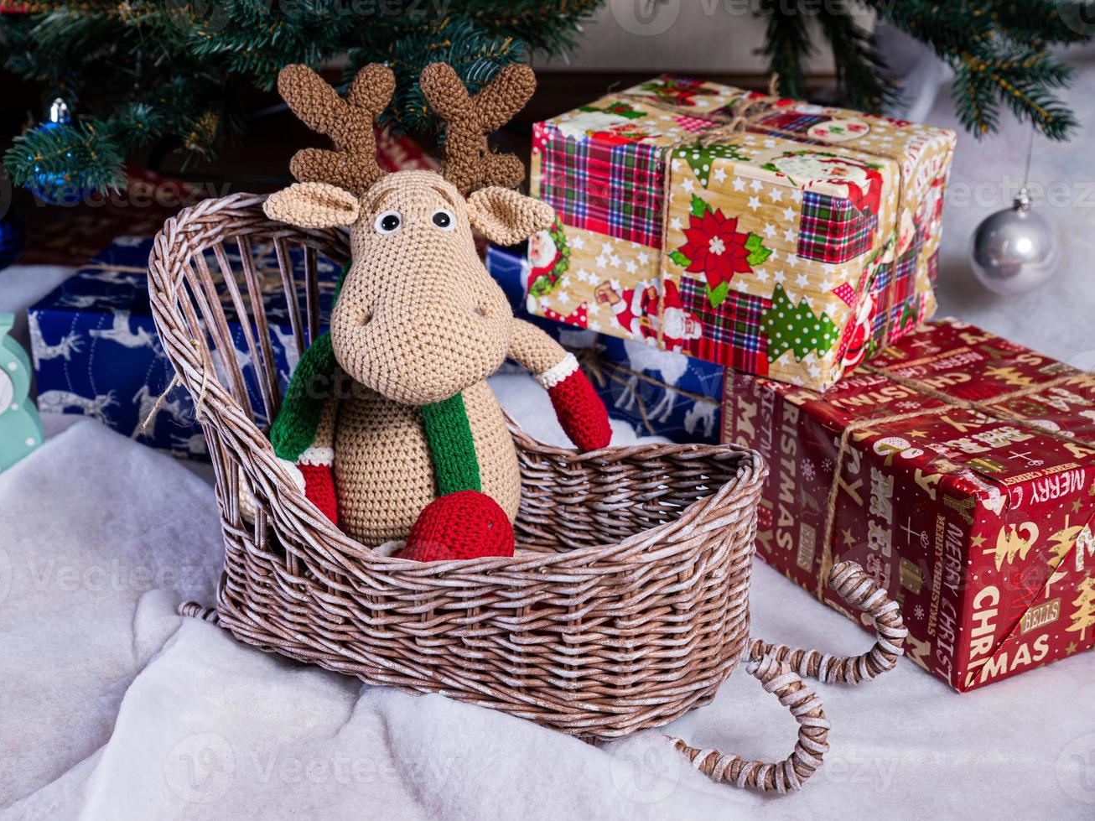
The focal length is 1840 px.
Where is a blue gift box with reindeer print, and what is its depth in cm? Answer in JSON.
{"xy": [130, 350], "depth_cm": 123.4}
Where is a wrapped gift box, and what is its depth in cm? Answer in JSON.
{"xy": [740, 226], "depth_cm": 110.9}
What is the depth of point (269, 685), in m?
0.979
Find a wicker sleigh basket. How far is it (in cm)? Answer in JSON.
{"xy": [495, 619], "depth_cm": 91.5}
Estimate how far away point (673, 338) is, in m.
1.166
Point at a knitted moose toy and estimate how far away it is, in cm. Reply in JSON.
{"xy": [417, 325], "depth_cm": 91.6}
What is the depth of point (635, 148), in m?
1.133
